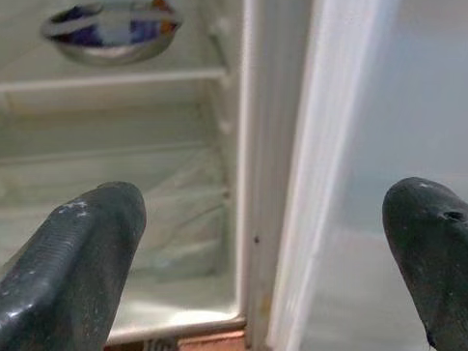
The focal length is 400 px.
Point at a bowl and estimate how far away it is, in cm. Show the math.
Location: (108, 28)
Edge pixels: (50, 41), (180, 24)
Span in pixels = √((180 - 50)² + (41 - 24)²) = 131 px
Real span ≈ 15.0 cm
Depth = focal length · real span / span in pixels = 400 · 15.0 / 131 = 45.8 cm
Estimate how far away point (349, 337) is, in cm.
44.0
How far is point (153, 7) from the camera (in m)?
0.51
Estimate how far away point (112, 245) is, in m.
0.08
